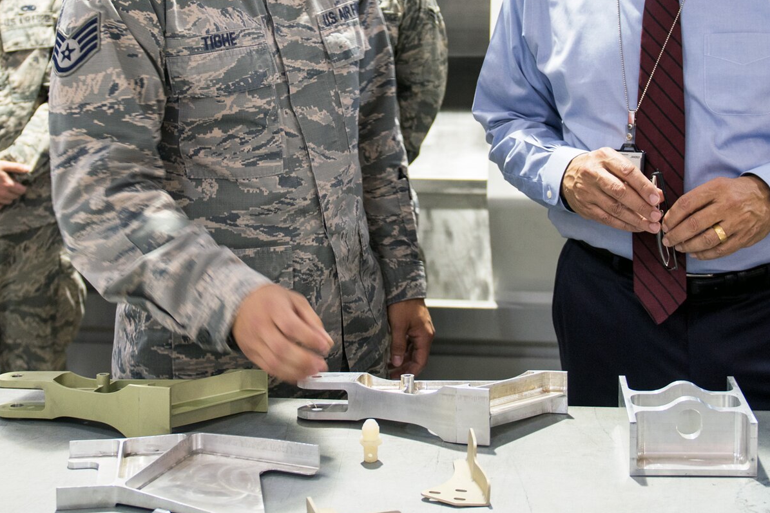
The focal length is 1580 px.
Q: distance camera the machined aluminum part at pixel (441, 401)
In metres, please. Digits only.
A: 1.851
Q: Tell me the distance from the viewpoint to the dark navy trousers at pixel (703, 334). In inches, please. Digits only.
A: 81.9
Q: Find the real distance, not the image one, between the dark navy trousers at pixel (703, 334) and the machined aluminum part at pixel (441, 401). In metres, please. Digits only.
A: 0.414
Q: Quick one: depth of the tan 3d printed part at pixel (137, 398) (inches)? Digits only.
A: 72.9
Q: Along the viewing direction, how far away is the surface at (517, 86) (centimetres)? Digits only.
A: 229.5
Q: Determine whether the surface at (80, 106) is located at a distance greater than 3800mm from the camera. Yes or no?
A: no
